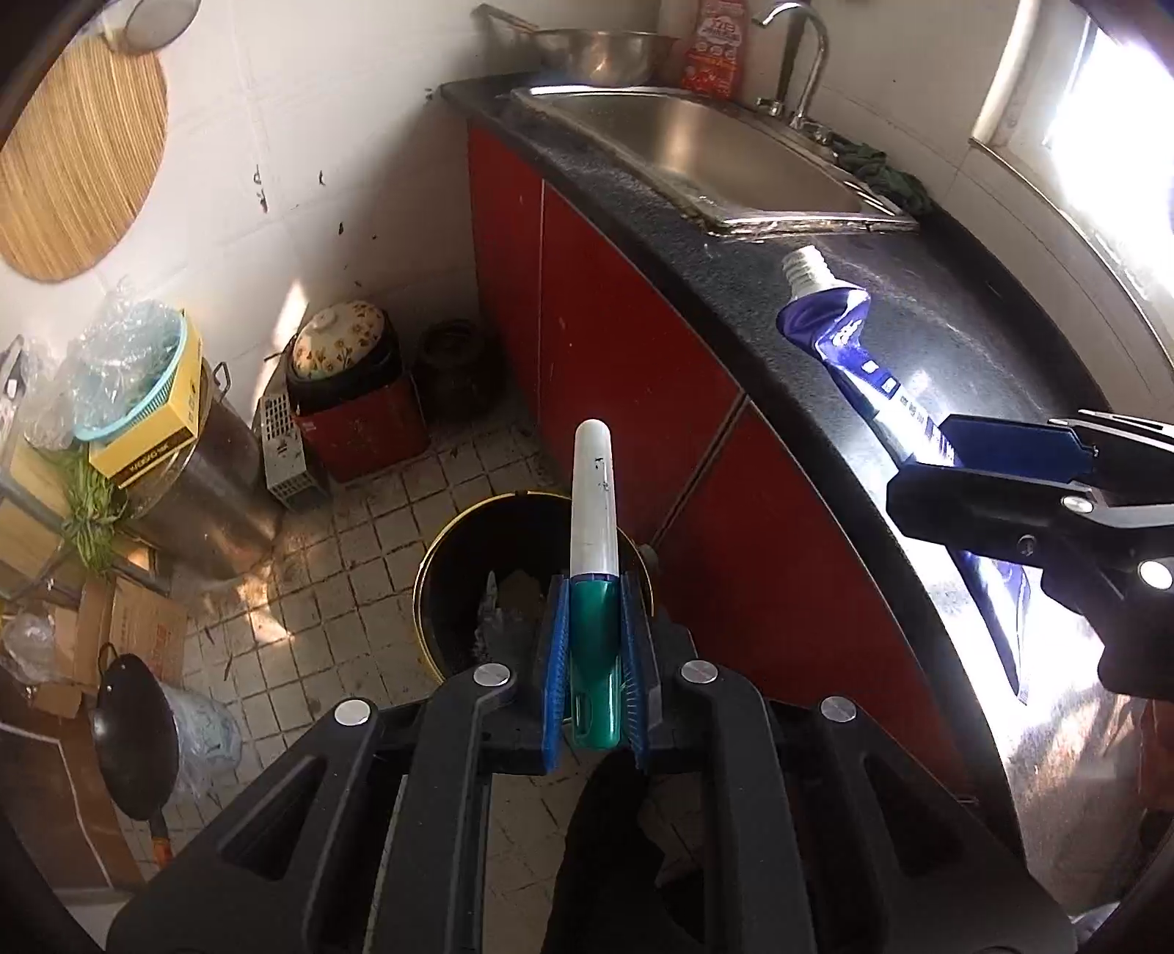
How wide must the gripper open to fit around the white-capped marker in m? Format: JSON
=> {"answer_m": 0.013}
Not the pixel distance, the real one: how far is the white-capped marker near x=593, y=514 from the black trash bin near x=456, y=588 in m? Format: JSON
=> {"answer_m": 0.446}
As seen in the photo, which lies farther from the camera: the red cabinet doors or the white-capped marker? Format: JSON
=> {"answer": "red cabinet doors"}
At what distance from the camera does the black trash bin appear in m? Format: JSON
=> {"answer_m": 0.525}
